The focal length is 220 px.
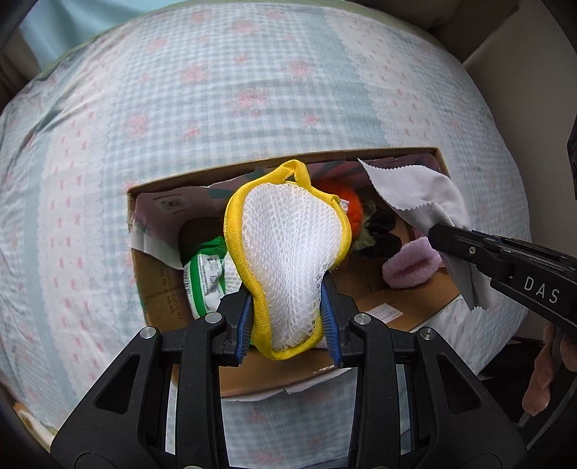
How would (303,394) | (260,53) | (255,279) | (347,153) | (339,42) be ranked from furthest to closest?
(339,42)
(260,53)
(303,394)
(347,153)
(255,279)

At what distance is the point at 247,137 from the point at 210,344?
243mm

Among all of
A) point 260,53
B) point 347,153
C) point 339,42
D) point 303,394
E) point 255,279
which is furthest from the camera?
point 339,42

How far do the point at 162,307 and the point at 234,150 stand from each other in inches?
7.44

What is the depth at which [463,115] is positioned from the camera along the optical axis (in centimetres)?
36.5

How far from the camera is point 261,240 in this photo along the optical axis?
0.103 metres

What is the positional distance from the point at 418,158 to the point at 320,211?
16.5cm

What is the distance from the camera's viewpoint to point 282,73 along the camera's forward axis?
0.932 ft

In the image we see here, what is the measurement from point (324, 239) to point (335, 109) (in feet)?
0.817

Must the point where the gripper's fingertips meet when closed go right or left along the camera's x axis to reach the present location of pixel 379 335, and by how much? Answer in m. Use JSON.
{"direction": "right", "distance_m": 0.033}

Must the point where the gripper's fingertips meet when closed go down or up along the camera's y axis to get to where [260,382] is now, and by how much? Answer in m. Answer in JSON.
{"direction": "down", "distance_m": 0.085}

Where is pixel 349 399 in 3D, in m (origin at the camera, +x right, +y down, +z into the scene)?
(0.083, 0.238, 0.221)

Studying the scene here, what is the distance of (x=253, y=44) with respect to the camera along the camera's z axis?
0.286 metres

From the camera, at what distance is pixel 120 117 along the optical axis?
0.749 feet

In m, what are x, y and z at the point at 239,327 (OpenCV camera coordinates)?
(-0.018, 0.040, 0.077)

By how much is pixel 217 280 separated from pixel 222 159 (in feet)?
0.465

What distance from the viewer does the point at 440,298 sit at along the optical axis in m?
0.180

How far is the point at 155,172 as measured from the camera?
0.229 m

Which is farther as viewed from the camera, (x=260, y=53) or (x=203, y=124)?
(x=260, y=53)

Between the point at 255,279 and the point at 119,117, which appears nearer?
the point at 255,279

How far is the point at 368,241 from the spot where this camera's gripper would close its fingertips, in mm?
123

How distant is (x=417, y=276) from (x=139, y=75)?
490 mm

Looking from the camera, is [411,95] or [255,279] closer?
[255,279]

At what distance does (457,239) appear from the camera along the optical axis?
11.8 centimetres

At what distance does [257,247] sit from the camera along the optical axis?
100 millimetres

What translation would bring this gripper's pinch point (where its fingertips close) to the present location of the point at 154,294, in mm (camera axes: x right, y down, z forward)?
(-102, 20, 11)

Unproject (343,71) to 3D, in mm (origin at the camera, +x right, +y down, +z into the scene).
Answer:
(95, -258, 309)
